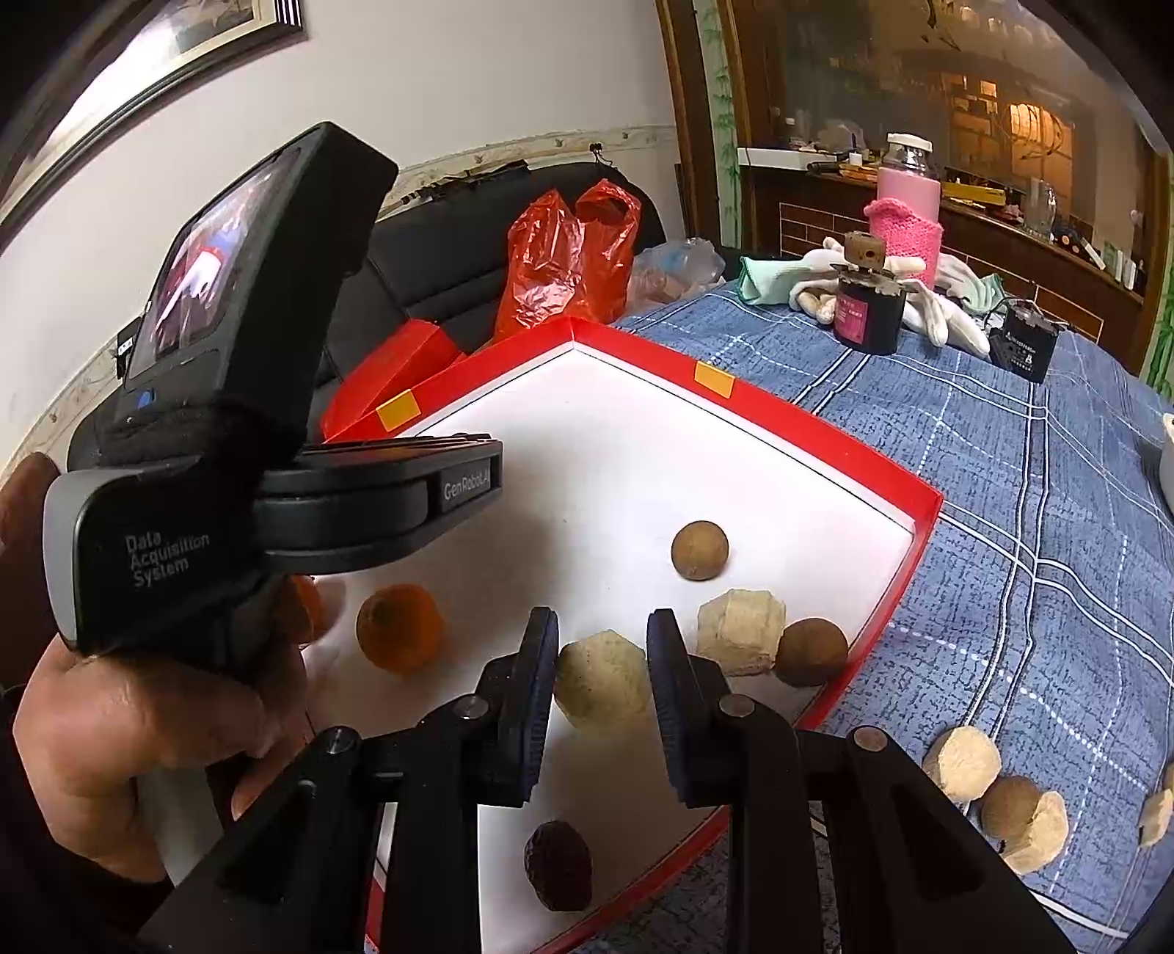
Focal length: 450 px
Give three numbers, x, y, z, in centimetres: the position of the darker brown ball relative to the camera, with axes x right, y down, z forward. (6.7, 4.7, 12.7)
